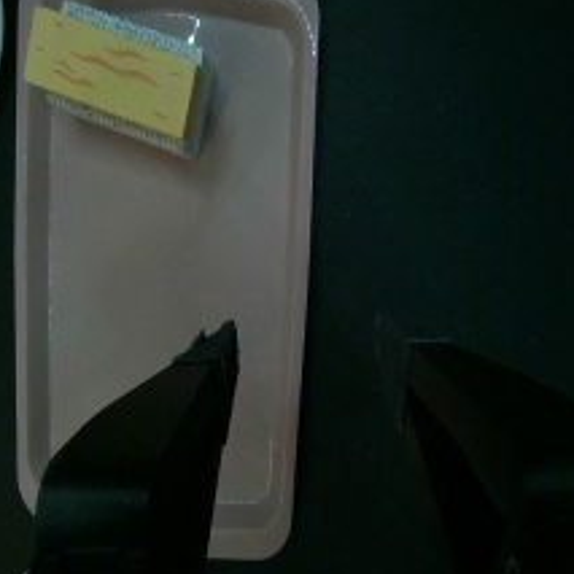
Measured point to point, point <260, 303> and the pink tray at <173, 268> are 5 centimeters apart.
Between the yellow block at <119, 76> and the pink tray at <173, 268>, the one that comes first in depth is the yellow block.
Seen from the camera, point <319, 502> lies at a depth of 25 centimeters.
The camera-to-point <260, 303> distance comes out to 23 centimeters.
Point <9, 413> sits 25 centimeters from the camera.
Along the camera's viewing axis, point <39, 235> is 24 centimeters out.
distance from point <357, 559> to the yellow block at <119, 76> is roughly 23 centimeters
